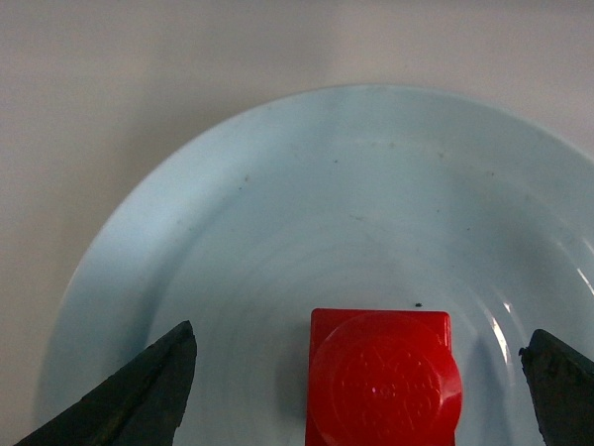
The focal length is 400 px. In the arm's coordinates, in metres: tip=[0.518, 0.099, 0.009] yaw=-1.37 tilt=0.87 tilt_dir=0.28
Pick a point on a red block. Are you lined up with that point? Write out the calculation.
Red block: at (381, 389)
Spot straight below the gripper: (358, 333)
Gap right in the image ≈ 0.004 m
Gap up in the image ≈ -0.013 m
Image right, in the arm's axes = (cos(yaw), sin(yaw)) = (cos(-1.37), sin(-1.37)) = (0.199, -0.980)
Image up, in the arm's axes = (-sin(yaw), cos(yaw)) = (0.980, 0.199)
Move = gap right * image right + gap up * image up = 0.004 * (0.199, -0.980) + (-0.013) * (0.980, 0.199) = (-0.012, -0.007) m
New position = tip + move = (0.518, 0.099) + (-0.012, -0.007) = (0.506, 0.092) m
Length of the move = sqrt((-0.012)^2 + (-0.007)^2) = 0.014 m
Lined up (within 0.02 m)? 0.014 < 0.02, so yes
